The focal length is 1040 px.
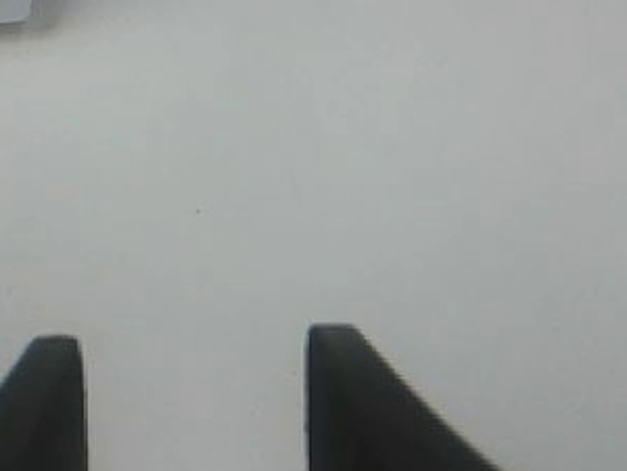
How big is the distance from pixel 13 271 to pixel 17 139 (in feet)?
0.240

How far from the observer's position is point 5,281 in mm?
421

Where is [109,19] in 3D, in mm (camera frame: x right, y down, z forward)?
(-102, -108, 514)

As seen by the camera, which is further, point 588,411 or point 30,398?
point 588,411

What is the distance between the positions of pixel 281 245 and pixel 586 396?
0.127 metres

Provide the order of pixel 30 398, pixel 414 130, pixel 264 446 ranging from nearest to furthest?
1. pixel 30 398
2. pixel 264 446
3. pixel 414 130

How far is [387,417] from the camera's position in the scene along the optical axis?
9.8 centimetres

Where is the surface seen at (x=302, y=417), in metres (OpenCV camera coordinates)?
(-0.005, 0.066, 0.395)

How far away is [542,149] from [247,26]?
153 millimetres

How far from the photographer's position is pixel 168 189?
0.453 m

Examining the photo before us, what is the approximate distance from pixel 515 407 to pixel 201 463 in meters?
0.115

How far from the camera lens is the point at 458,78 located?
1.647 feet

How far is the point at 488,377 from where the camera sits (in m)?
0.408

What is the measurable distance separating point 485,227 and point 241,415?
0.133m

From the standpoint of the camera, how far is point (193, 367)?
40.3 cm

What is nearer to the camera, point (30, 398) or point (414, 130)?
point (30, 398)

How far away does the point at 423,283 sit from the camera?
0.431m

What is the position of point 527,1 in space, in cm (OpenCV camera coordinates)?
(10.7, -11.8, 53.6)

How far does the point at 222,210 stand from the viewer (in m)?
0.448

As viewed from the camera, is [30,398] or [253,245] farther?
[253,245]

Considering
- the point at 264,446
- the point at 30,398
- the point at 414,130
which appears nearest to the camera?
the point at 30,398

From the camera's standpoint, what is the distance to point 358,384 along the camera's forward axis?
0.344 feet
